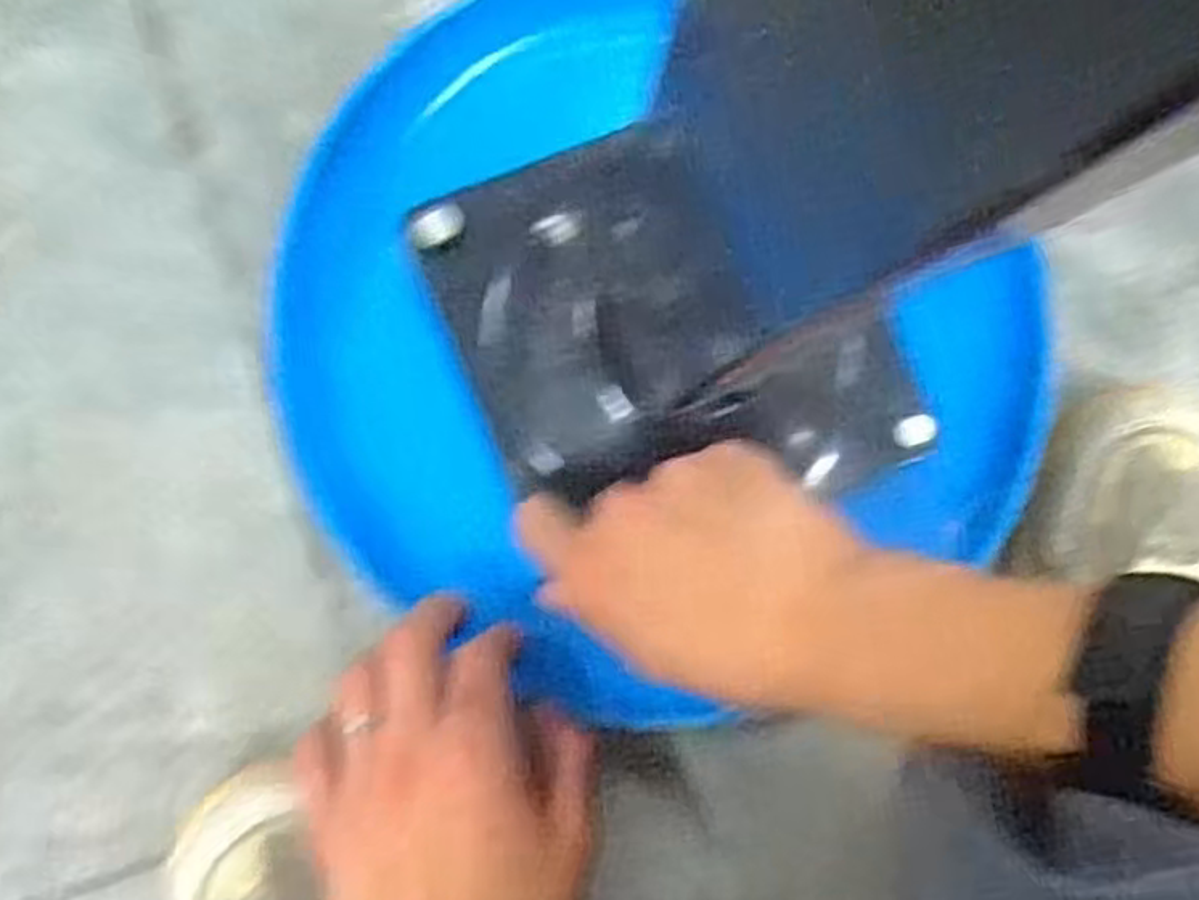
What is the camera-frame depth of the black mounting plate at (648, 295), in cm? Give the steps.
Edge pixels: (650, 127), (801, 483)
Actual size across the line of sight ≈ 15.0 cm
Size in pixels = √((801 - 650)² + (483 - 127)²) = 387 px
Focal length ≈ 1110 px
Distance = focal length · actual size / size in pixels = 1110 · 15.0 / 387 = 43.0 cm
